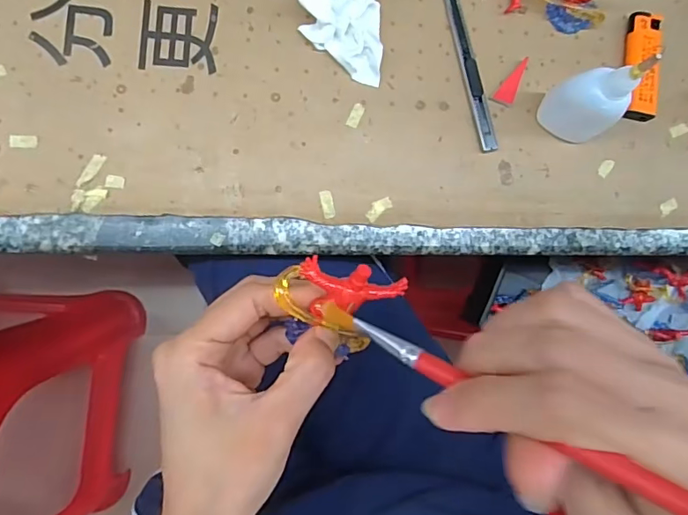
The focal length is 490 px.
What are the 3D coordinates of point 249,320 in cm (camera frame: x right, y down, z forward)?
(-4.2, 2.7, 23.2)

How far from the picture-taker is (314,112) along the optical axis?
1.082 ft

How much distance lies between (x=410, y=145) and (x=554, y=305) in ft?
0.629

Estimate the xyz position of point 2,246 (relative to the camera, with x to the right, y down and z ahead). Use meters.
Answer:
(-0.214, -0.010, 0.325)

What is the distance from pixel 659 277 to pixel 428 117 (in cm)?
41.7

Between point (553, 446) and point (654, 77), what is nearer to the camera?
point (553, 446)

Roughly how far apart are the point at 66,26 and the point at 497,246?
1.069 feet

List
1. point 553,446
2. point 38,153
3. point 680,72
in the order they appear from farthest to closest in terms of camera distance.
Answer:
1. point 680,72
2. point 38,153
3. point 553,446

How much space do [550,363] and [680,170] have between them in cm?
29.3

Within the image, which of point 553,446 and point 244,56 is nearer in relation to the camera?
point 553,446

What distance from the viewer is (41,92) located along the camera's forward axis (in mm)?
319

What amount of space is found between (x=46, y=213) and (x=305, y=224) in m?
0.162

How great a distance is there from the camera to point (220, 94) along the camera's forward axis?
1.069ft

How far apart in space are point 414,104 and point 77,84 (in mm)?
222

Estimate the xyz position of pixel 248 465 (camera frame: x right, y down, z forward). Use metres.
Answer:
(-0.038, 0.082, 0.213)

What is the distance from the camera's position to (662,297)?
0.609 m

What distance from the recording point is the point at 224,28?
327 mm

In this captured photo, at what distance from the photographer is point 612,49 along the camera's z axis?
13.71 inches

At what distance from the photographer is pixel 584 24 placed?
1.128 feet

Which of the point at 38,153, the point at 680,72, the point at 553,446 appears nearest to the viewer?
the point at 553,446

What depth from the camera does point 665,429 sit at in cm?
14.9

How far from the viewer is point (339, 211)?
0.331 metres
